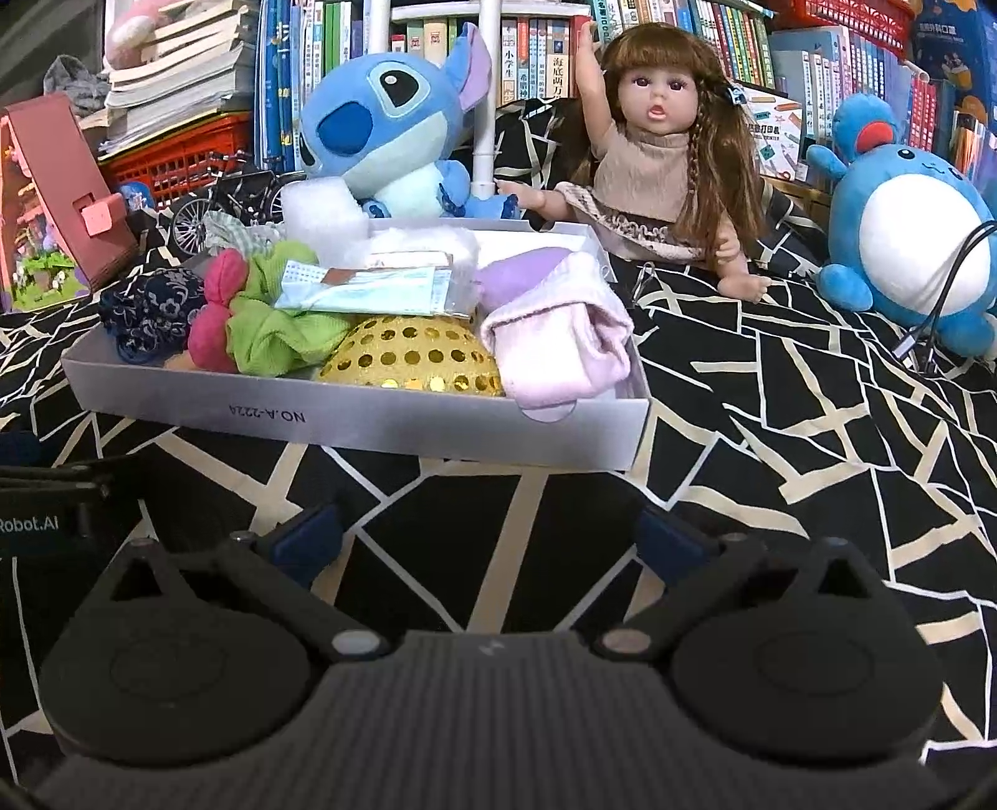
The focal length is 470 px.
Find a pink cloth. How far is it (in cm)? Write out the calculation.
Location: (555, 341)
Edges: (500, 374), (621, 302)
Span in the image = √((621 − 500)² + (374 − 302)²) = 141 px
Real span ≈ 5.9 cm
Depth = focal length × real span / span in the image = 470 × 5.9 / 141 = 19.7 cm
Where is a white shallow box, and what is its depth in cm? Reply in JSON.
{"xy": [590, 434], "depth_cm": 16.6}
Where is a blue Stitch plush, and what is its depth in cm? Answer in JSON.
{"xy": [382, 124], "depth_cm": 29.9}
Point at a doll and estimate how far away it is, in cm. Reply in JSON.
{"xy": [673, 192], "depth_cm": 34.7}
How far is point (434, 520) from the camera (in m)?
0.157
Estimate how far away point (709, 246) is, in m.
0.342
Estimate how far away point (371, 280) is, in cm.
19.2
